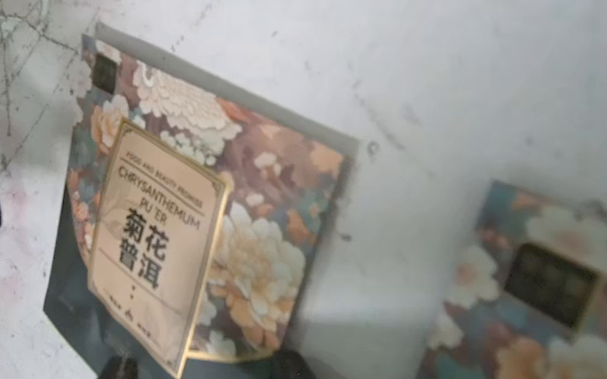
Tell me the distance from the camera to the point at (330, 72).
1) 0.159 m 2) 0.089 m
2)
Does the point at (20, 194) appear closer to the camera than the point at (525, 316) in this picture?
1) No 2) Yes
1)
depth from camera for the point at (191, 42)
1) 0.066 m 2) 0.102 m
2)
How do the point at (1, 340) and the point at (500, 46) compare, which is closer to the camera?
1) the point at (1, 340) 2) the point at (500, 46)
2)
how far is it the point at (499, 369) to the point at (330, 72)
1) 0.158 m 2) 0.109 m 3) 0.052 m 4) 0.075 m
3)
